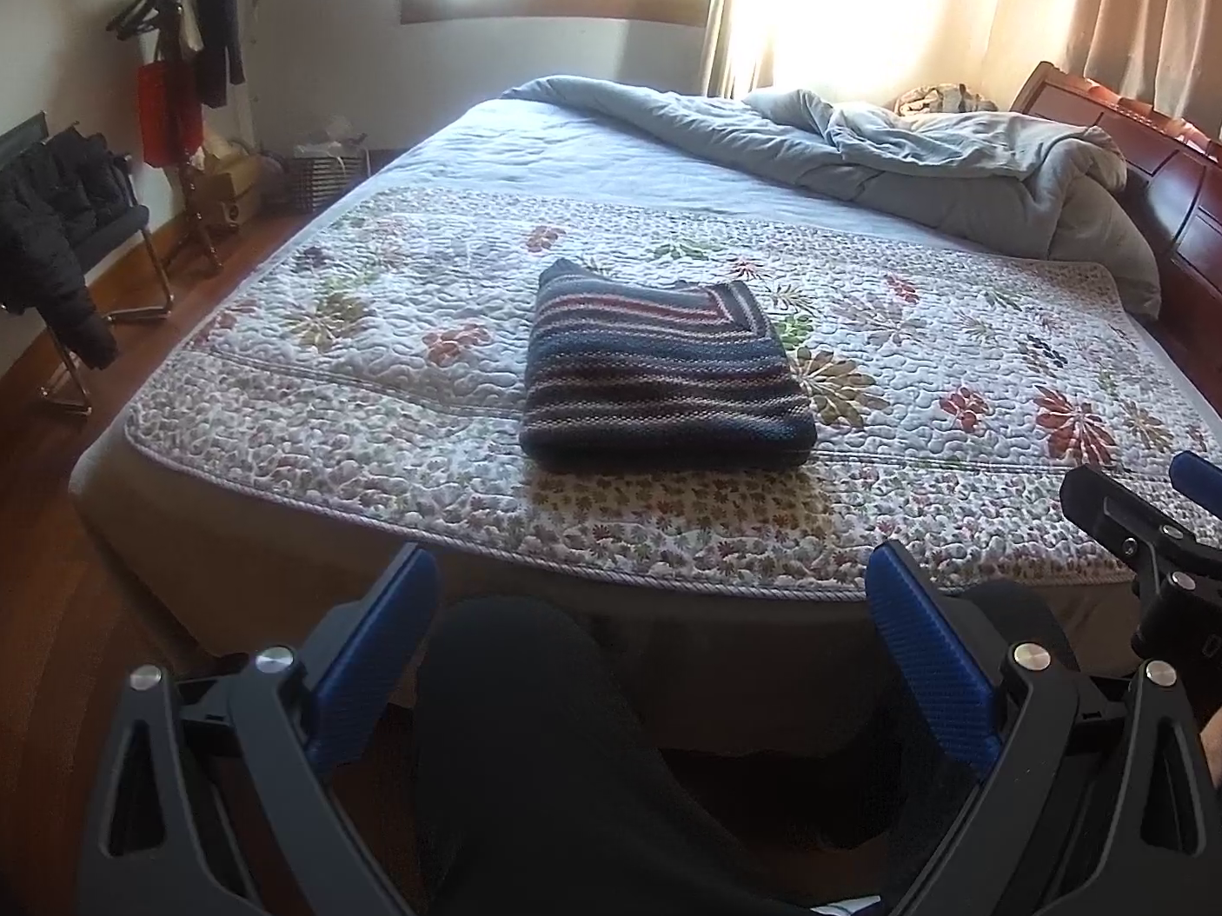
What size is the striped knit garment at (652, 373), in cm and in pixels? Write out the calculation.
Actual span: about 24.3 cm
Opposite edges: (526, 359), (805, 392)
Apparent span = sqrt((805 - 526)^2 + (392 - 359)^2) = 281 px
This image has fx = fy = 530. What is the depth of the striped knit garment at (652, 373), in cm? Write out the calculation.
Depth = focal length * actual span / apparent span = 530 * 24.3 / 281 = 45.8 cm
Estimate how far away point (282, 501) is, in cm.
33.3
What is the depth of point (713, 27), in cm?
172.9
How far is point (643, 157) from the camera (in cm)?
124.5
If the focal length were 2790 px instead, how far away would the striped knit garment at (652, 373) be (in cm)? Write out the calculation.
Depth = focal length * actual span / apparent span = 2790 * 24.3 / 281 = 241.3 cm
